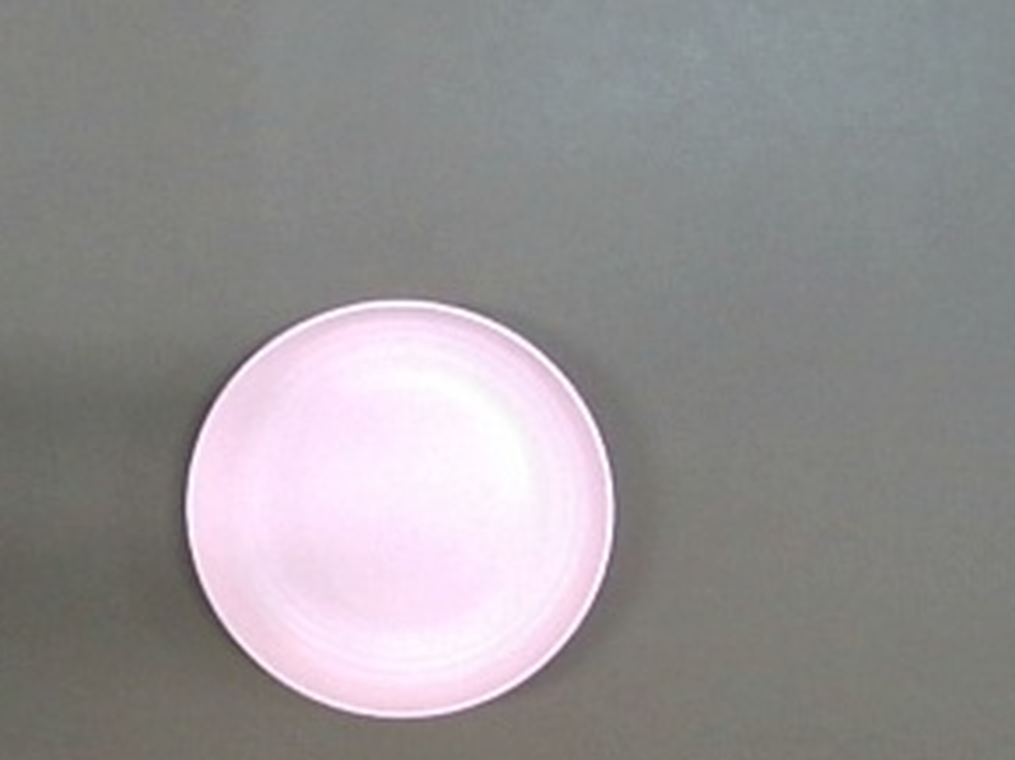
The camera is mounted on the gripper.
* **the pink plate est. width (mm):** 199
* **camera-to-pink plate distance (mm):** 641
